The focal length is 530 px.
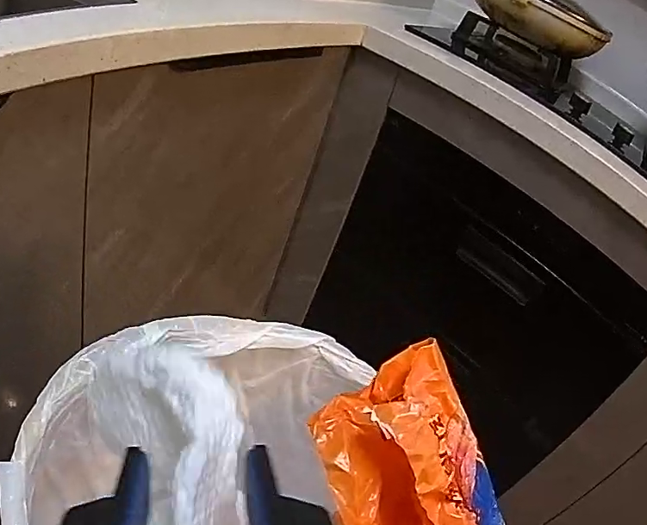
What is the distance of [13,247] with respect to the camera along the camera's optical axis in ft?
1.701

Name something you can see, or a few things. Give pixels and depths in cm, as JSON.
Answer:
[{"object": "white-lined trash bin", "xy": [56, 417], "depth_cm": 23.8}]

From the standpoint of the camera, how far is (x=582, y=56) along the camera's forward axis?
0.919 metres

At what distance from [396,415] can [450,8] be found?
4.480ft

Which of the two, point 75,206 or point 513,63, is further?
point 513,63

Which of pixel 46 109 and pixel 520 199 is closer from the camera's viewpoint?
pixel 46 109

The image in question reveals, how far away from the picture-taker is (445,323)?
98.0 cm

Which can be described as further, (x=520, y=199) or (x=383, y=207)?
(x=383, y=207)

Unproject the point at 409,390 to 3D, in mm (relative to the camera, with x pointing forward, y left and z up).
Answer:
(185, -32, -44)

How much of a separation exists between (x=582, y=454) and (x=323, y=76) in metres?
0.814

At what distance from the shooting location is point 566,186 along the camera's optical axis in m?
0.749

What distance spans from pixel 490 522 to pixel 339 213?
0.890 m

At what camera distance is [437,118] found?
2.747ft

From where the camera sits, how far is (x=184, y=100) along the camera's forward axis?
0.618 meters

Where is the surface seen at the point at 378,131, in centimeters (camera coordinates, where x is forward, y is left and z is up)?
(91.0, -10.2, 22.8)

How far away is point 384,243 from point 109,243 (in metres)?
0.520

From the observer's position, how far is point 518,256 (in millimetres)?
844

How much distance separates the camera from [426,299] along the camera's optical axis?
98.7cm
